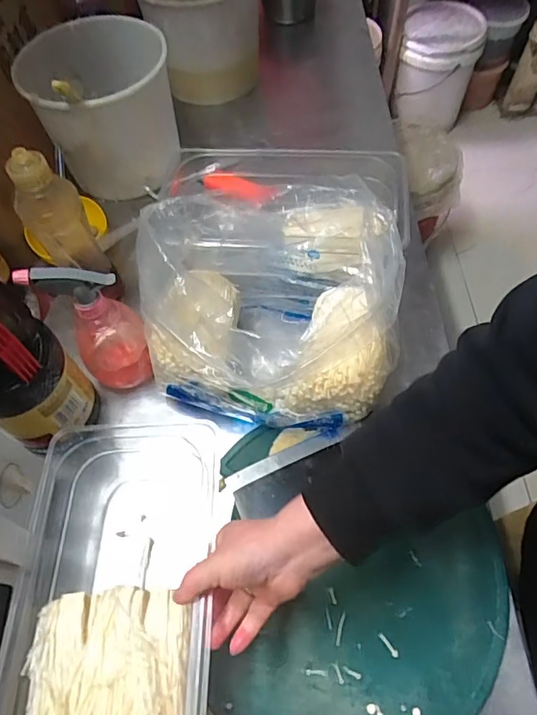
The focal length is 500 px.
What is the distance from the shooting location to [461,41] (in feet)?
5.340

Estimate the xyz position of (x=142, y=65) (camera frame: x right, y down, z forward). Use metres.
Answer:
(-0.182, -0.423, 0.731)

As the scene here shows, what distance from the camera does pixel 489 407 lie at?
12.69 inches

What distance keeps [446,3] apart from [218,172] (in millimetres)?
1243

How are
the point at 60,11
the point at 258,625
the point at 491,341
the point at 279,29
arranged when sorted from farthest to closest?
the point at 279,29 > the point at 60,11 > the point at 258,625 > the point at 491,341

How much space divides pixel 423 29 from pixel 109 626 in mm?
1833

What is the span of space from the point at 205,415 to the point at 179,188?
1.366ft

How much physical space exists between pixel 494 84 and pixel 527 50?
14.1cm

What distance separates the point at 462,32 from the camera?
1606 mm

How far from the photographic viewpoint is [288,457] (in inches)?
21.92

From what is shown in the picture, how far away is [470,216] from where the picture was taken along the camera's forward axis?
1676 mm

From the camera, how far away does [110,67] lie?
2.494 ft

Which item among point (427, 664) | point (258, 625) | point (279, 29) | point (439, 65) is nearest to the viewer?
point (258, 625)

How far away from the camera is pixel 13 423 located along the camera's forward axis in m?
0.514

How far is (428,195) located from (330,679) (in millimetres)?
1194

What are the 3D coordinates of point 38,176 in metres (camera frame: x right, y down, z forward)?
(-0.242, -0.191, 0.534)

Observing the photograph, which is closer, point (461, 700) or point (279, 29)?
point (461, 700)

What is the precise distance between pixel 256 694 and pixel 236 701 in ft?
0.063

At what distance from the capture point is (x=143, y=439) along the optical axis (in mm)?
589

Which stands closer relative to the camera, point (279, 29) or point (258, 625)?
point (258, 625)

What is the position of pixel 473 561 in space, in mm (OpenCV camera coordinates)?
(203, 201, 494)

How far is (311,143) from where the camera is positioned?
896mm

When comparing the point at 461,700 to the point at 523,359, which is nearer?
the point at 523,359
